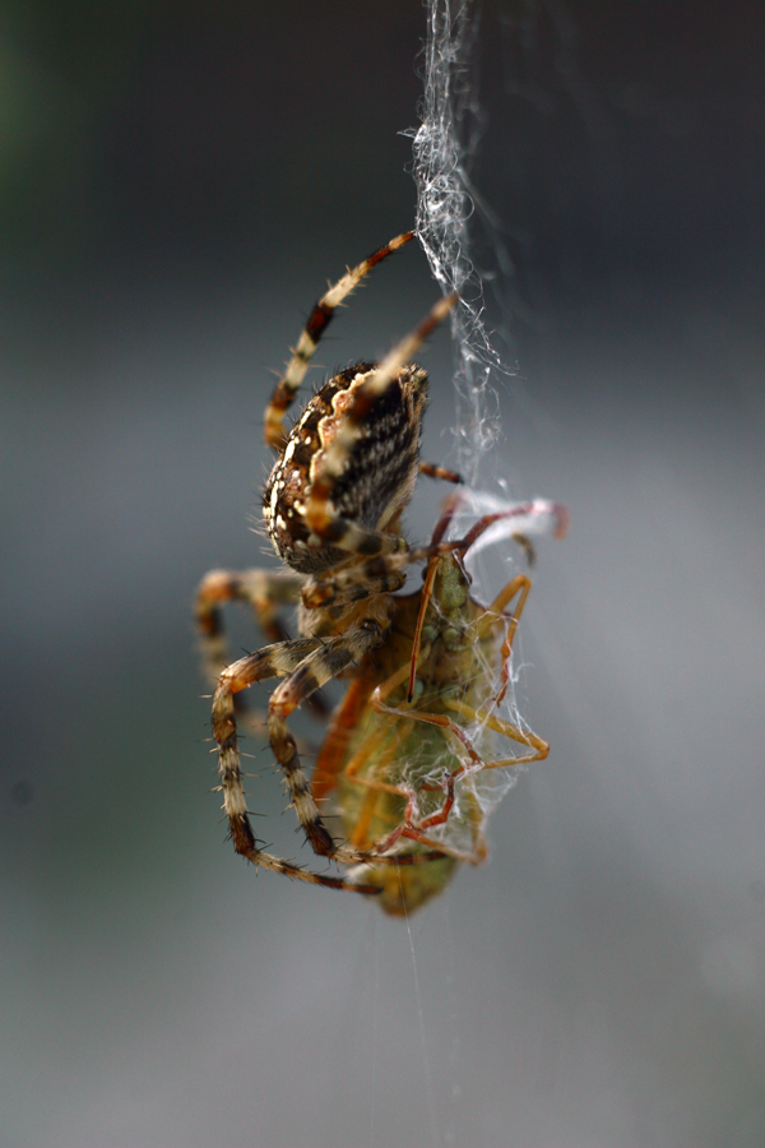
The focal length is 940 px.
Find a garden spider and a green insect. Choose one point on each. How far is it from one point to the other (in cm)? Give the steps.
Garden spider: at (324, 559), depth ≈ 3.2 cm
Green insect: at (434, 721), depth ≈ 3.0 cm
Offset across the image ≈ 0.6 cm
Depth offset = 3.2 − 3.0 = 0.2 cm
Straight-line distance = √(offset across the image² + depth offset²) = √(0.6² + 0.2²) = 0.6 cm
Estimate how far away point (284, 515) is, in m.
0.032
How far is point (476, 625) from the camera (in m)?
0.031
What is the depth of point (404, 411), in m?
0.031
